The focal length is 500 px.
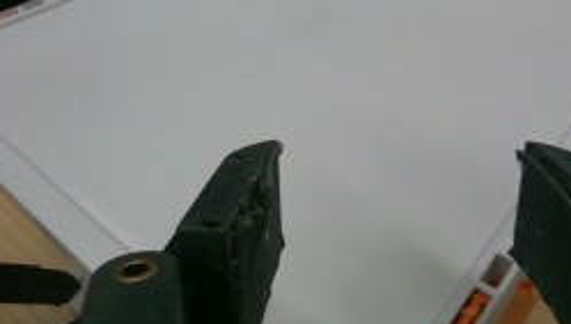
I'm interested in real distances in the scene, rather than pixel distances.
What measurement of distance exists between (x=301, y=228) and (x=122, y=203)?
5.3cm

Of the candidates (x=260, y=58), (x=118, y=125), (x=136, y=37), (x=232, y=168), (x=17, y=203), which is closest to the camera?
(x=232, y=168)

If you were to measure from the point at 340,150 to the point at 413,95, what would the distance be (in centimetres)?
3.8

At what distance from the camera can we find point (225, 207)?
0.07m

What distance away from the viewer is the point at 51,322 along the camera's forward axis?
322 mm

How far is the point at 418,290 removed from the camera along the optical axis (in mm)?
117

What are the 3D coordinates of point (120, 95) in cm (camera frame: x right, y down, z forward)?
(-5.9, -2.4, 19.0)

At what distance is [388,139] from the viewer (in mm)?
157

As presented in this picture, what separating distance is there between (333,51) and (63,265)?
0.25 meters

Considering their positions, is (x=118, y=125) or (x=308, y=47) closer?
(x=118, y=125)

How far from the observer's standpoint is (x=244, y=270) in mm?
74

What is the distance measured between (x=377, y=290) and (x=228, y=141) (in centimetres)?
7.2

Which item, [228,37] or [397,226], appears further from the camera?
[228,37]

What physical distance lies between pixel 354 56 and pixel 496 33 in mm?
61

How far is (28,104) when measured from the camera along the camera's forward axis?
0.19 m

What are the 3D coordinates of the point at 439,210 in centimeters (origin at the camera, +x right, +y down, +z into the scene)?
(4.2, 1.3, 13.3)

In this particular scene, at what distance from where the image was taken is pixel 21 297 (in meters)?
0.26

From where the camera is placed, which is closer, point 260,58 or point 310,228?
point 310,228

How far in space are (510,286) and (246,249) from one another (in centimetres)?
7.3

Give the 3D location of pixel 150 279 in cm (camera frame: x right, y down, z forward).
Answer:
(-1.7, 1.5, 6.7)

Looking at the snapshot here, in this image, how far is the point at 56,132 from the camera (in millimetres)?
178

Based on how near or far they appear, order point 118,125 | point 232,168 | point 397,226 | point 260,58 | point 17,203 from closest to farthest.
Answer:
1. point 232,168
2. point 397,226
3. point 17,203
4. point 118,125
5. point 260,58

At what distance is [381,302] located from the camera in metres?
0.12
